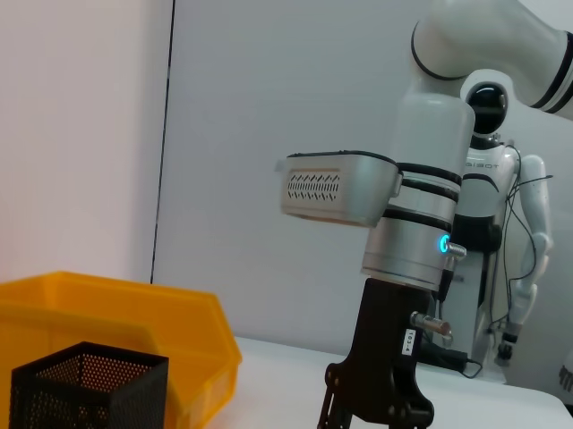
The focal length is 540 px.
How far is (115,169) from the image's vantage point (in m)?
0.771

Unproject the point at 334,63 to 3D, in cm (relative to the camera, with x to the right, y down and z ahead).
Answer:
(7.9, -22.7, 80.9)

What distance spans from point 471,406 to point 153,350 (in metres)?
0.410

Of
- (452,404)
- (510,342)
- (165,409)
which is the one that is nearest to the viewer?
(165,409)

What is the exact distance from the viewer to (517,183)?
226.0 cm

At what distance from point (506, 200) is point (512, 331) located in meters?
0.535

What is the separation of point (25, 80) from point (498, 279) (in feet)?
7.451

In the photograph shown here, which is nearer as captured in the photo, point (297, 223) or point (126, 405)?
point (126, 405)

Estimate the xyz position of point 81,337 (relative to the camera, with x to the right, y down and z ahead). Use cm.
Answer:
(-15.8, 9.6, 43.6)

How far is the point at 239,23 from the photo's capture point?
2.775 ft

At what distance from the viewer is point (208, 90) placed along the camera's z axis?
0.859m

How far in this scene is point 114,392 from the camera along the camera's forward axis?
32.1 centimetres

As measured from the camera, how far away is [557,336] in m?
2.661

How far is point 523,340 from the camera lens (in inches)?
106.25

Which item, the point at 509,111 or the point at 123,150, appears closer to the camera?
the point at 123,150

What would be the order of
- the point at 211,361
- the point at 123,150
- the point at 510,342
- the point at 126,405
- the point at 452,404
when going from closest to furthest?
the point at 126,405
the point at 211,361
the point at 452,404
the point at 123,150
the point at 510,342

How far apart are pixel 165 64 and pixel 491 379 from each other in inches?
78.62

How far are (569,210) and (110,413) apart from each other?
275.4 centimetres

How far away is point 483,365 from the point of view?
2.356 metres

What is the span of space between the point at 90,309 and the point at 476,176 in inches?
77.08

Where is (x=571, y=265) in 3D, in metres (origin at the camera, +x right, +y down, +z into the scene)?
(1.397, 0.237, 2.646)

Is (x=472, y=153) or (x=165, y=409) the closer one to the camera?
(x=165, y=409)

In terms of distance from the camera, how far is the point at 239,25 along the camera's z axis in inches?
33.30
